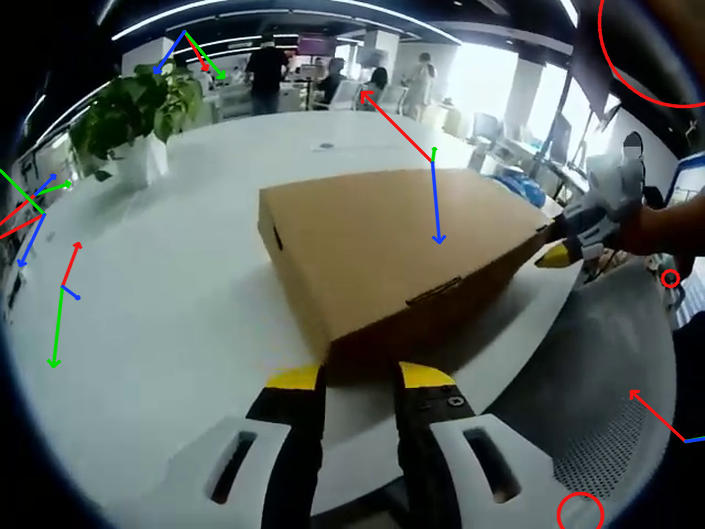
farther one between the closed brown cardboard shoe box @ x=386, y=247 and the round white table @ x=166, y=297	the round white table
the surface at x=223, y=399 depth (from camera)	138 millimetres
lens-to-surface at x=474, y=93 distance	3475 millimetres
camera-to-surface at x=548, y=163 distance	686 millimetres
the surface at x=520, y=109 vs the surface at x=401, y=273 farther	the surface at x=520, y=109
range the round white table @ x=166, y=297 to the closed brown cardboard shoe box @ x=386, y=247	239 millimetres
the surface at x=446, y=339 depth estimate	207 millimetres
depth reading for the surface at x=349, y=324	104 millimetres
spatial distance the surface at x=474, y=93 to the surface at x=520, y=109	1049 millimetres
